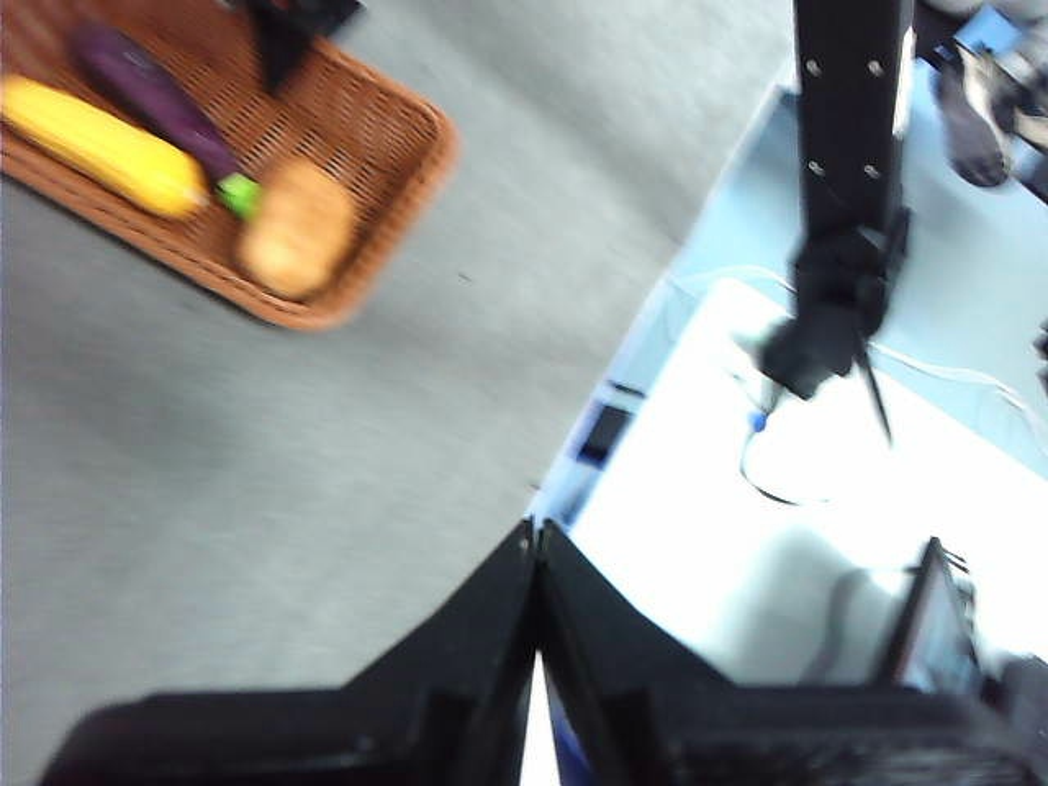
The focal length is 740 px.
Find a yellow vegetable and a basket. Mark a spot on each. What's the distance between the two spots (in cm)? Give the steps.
Yellow vegetable: at (148, 171), depth: about 44.9 cm
Basket: at (344, 115), depth: about 52.3 cm
Difference in the image plane: about 11.6 cm
Depth difference = 52.3 - 44.9 = 7.4 cm
Distance = sqrt(difference in the image plane^2 + depth difference^2) = sqrt(11.6^2 + 7.4^2) = 13.8 cm
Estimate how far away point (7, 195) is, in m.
0.47
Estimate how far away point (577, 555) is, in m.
0.11
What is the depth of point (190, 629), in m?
0.41
